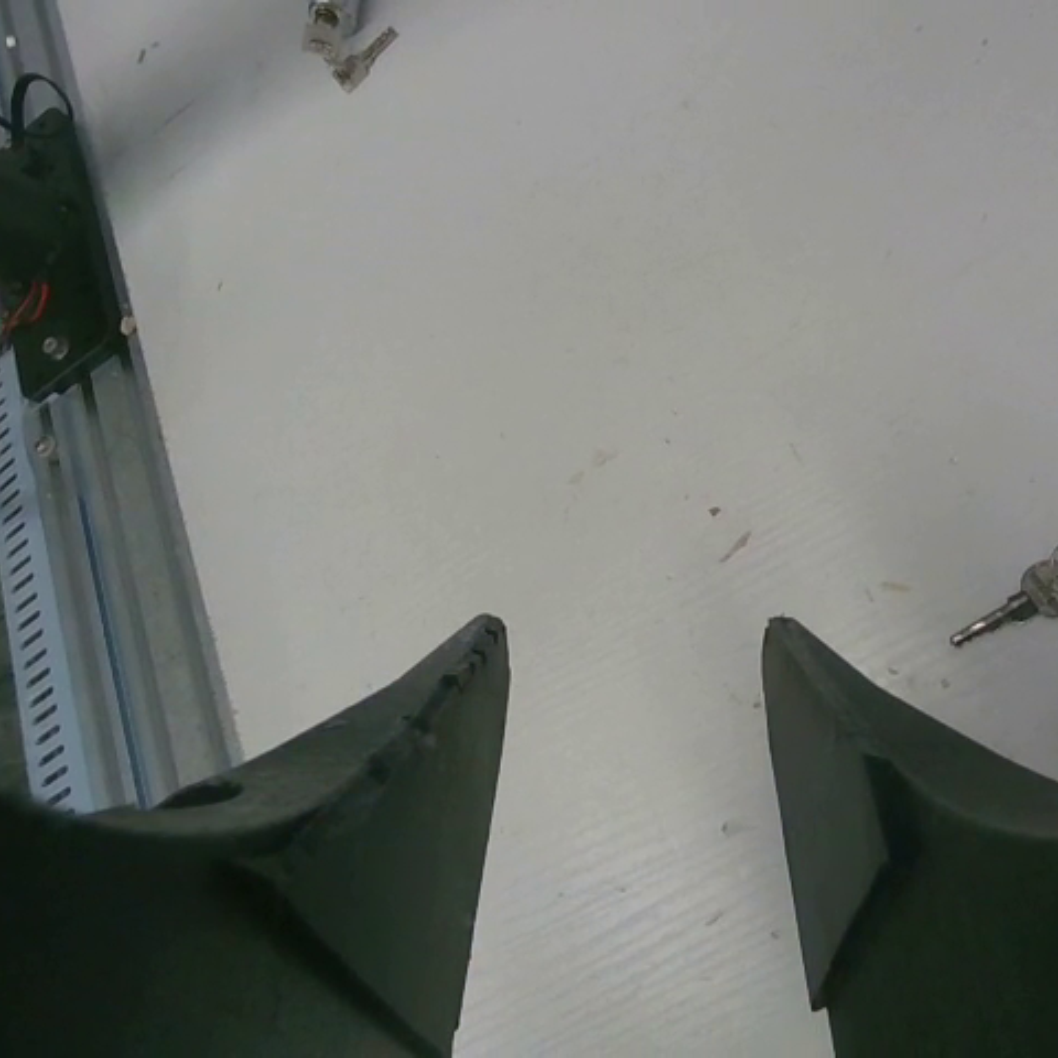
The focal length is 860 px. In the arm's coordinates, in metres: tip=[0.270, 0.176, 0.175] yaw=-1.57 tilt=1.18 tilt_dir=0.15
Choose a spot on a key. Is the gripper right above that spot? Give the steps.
Key: at (1050, 589)
Where the gripper would land: (802, 703)
Gap right in the image: about 0.082 m
Gap up in the image: about 0.033 m
Image right, in the arm's axes = (cos(yaw), sin(yaw)) = (cos(-1.57), sin(-1.57)) = (0.001, -1.000)
Image up, in the arm's axes = (-sin(yaw), cos(yaw)) = (1.000, 0.001)
Move = gap right * image right + gap up * image up = 0.082 * (0.001, -1.000) + 0.033 * (1.000, 0.001) = (0.033, -0.082) m
Target = tip + move = (0.270, 0.176) + (0.033, -0.082) = (0.303, 0.094) m
Length of the move = sqrt(0.033^2 + (-0.082)^2) = 0.088 m
Lined up (within 0.02 m)? 0.088 >= 0.02, so no
